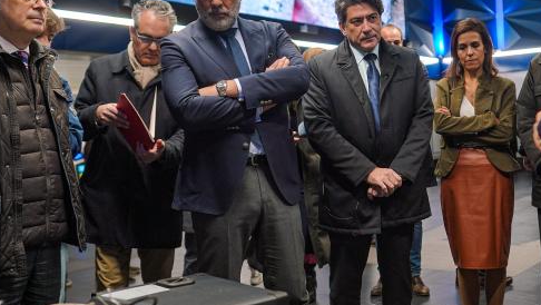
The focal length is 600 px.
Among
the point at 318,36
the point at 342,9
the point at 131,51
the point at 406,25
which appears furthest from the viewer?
the point at 406,25

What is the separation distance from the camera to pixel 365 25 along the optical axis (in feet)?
8.10

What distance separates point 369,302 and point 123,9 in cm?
439

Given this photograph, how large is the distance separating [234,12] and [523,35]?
1065cm

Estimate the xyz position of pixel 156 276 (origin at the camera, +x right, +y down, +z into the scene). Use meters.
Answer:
(-0.55, 0.61, 3.03)

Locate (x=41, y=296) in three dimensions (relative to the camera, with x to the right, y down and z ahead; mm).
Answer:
(-748, 475, 2069)

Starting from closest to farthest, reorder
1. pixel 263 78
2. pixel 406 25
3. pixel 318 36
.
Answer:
pixel 263 78
pixel 318 36
pixel 406 25

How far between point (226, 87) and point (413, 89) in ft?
2.85

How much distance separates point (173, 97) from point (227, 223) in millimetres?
486

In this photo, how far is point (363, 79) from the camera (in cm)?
249

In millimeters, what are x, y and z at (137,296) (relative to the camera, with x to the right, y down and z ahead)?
(-318, 348, 1493)

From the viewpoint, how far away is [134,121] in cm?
218

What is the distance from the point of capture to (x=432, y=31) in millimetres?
11914

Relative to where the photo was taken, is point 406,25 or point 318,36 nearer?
point 318,36

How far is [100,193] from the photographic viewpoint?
9.40 ft

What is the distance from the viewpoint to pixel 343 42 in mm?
2614

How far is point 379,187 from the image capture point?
2.32 metres

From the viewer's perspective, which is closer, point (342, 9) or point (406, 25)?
point (342, 9)

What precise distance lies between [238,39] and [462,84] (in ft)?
4.03

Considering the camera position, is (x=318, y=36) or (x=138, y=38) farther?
(x=318, y=36)

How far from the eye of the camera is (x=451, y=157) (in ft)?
9.09

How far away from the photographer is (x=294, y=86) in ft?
7.24

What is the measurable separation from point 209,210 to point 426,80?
112 cm
